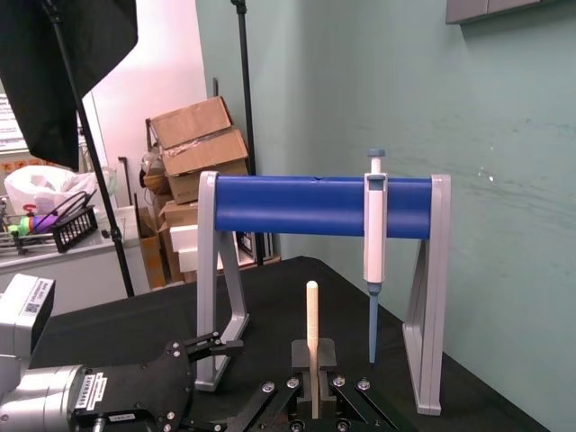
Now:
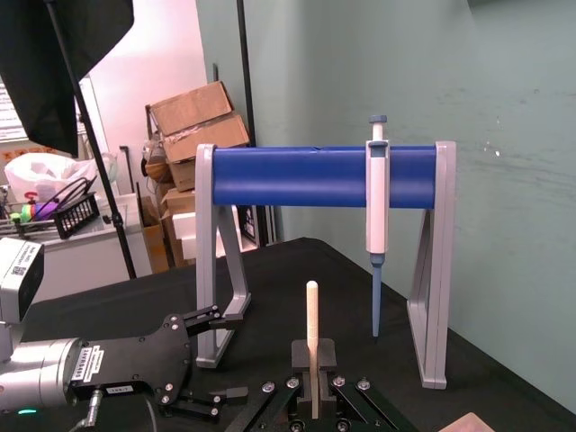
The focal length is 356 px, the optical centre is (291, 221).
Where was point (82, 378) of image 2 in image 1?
[85, 406]
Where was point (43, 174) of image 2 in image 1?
[42, 186]
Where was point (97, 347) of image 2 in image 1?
[100, 375]
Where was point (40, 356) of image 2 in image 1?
[45, 384]
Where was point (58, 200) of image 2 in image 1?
[57, 213]
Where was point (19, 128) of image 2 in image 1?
[19, 139]
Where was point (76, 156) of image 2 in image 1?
[76, 169]
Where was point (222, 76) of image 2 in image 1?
[222, 90]
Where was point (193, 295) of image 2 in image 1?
[193, 317]
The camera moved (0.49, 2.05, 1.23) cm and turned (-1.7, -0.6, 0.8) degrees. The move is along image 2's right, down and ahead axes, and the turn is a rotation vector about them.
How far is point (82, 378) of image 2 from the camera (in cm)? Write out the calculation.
Match in image 1: (85, 406)
Lens distortion: small
Without the rotation = (85, 406) rotated by (1.7, 0.6, -0.8) degrees = (95, 395)
Parallax in y = 395 - 378 = 17 px
Pixels from centre = 395 - 221 = 174 px
Depth = (focal length * move down - pixels from centre * move ahead) / parallax = (356 * 2.05 - 174 * 1.23) / 17 = (729.8 - 214.02) / 17 = 515.78 / 17 = 30.3 cm
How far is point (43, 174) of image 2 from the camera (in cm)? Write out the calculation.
Match in image 1: (42, 186)
Lens distortion: small
Without the rotation = (42, 186) rotated by (1.7, 0.6, -0.8) degrees = (46, 179)
Parallax in y = 179 - 174 = 5 px, too small to triangulate
Depth ≈ 125.1 cm
